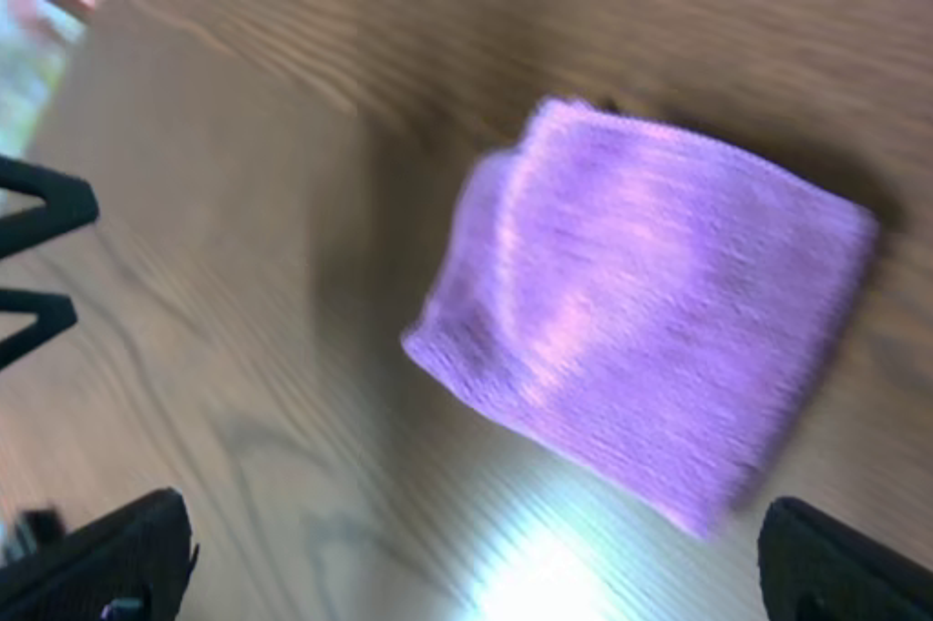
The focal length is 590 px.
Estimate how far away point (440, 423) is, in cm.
30.0
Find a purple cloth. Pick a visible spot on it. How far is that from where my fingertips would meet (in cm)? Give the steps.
Where the fingertips would meet: at (467, 541), depth ~ 9.5 cm
Purple cloth: at (638, 303), depth ~ 21.5 cm
Ahead = object depth - fingertip depth = 21.5 - 9.5 = 12.0 cm
Right of the fingertips ~ 6.2 cm
Down from the fingertips ~ -4.3 cm
Total distance = sqrt(ahead**2 + right**2 + down**2) = sqrt(12.0**2 + 6.2**2 + (-4.3)**2) = 14.2 cm
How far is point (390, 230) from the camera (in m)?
0.342
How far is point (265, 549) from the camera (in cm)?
34.3
